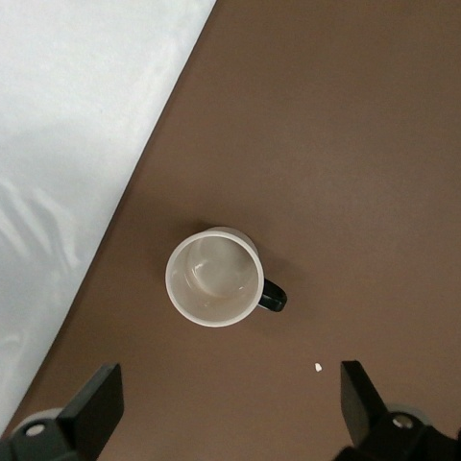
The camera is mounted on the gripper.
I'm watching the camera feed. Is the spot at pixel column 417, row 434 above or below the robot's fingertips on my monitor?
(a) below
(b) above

a

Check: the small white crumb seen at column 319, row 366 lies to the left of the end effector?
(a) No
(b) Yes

a

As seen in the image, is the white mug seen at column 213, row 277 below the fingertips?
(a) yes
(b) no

b

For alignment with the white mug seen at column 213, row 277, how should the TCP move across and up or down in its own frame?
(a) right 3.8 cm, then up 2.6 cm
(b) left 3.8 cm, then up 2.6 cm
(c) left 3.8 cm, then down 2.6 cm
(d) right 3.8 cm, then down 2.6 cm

c

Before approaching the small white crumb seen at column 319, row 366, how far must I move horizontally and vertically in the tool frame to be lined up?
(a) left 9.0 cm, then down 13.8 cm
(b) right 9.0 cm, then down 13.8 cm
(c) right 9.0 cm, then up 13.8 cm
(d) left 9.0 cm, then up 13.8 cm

b

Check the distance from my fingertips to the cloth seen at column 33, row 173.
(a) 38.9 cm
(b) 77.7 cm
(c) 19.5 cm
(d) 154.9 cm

a

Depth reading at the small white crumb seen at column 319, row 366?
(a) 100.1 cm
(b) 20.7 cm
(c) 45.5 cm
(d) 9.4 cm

c

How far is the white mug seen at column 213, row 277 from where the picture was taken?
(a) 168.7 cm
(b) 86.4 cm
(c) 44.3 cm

c

